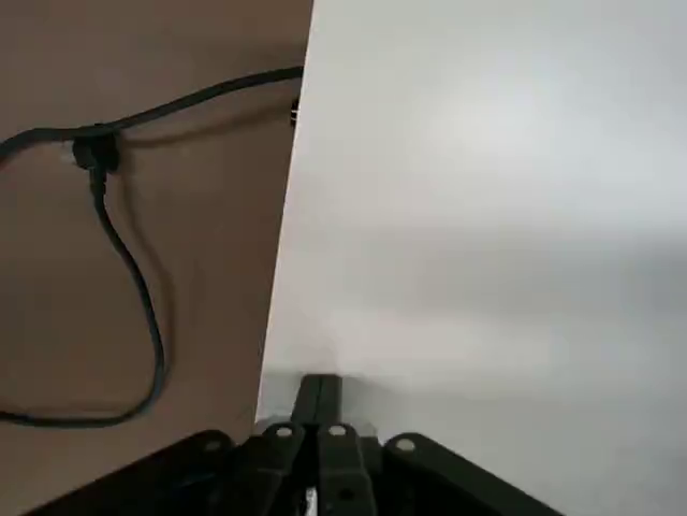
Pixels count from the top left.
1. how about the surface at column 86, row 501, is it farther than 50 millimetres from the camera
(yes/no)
yes
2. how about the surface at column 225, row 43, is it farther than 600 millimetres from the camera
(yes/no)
no
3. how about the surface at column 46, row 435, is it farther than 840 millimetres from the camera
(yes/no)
no
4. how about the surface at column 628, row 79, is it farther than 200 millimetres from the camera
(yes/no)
no
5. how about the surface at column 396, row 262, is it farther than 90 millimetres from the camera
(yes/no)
yes
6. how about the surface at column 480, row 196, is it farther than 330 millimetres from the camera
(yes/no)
no
